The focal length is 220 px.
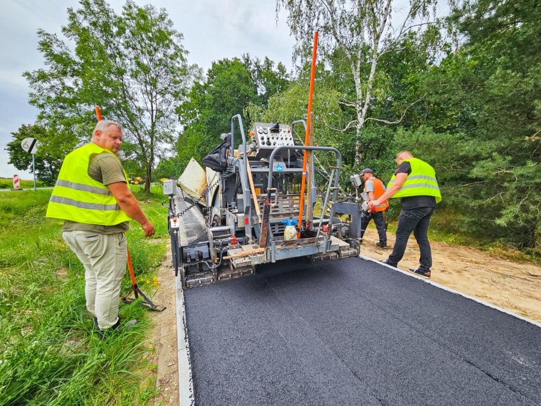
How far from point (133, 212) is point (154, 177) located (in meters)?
18.1

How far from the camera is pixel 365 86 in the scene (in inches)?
312

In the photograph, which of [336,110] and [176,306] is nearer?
[176,306]

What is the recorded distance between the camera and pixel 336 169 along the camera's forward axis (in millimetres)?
3195

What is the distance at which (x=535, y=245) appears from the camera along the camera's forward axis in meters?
4.21

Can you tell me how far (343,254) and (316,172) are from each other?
20.5 ft

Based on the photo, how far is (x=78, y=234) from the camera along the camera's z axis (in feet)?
6.80

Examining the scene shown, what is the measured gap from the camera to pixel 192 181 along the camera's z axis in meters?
7.34

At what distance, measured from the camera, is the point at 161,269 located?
413 centimetres

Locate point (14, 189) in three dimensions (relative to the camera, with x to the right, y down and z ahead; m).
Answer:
(-12.40, -0.64, 10.84)

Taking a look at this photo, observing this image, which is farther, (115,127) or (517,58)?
(517,58)

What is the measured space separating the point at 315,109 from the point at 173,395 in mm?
8652

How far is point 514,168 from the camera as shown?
12.6 ft

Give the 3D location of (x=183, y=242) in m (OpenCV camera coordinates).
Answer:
(-1.39, 0.62, 3.54)

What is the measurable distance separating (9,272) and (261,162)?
410 cm

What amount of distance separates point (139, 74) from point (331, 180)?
680 inches

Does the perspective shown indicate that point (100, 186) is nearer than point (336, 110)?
Yes

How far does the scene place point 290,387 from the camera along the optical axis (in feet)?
5.61

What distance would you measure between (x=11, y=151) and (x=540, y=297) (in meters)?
42.7

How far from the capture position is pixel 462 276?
363 cm

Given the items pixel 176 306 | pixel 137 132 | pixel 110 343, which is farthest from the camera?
pixel 137 132

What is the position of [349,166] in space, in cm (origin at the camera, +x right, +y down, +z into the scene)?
(299, -136, 845)

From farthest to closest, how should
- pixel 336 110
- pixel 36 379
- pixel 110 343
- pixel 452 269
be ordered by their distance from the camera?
1. pixel 336 110
2. pixel 452 269
3. pixel 110 343
4. pixel 36 379
